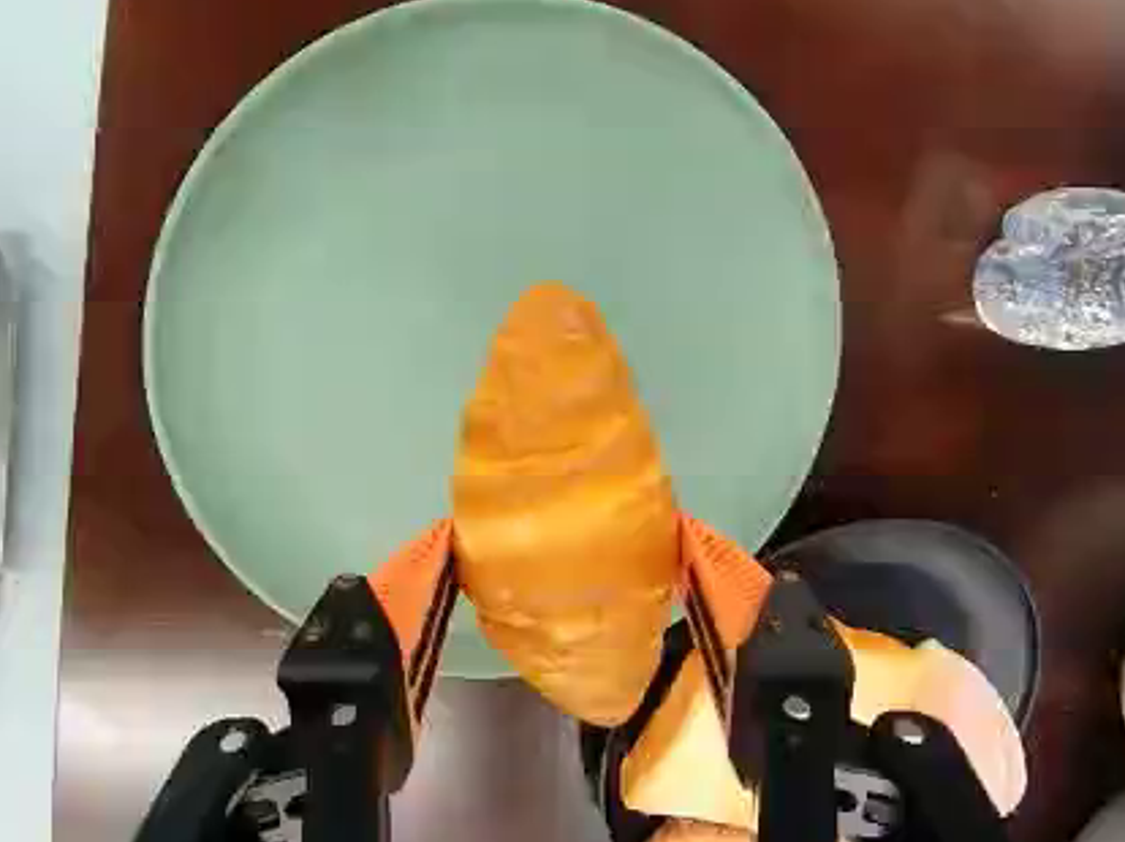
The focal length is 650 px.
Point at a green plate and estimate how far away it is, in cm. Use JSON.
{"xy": [466, 150], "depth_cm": 21.2}
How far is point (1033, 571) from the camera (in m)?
0.358
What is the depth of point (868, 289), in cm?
27.9
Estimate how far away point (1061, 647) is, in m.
0.385
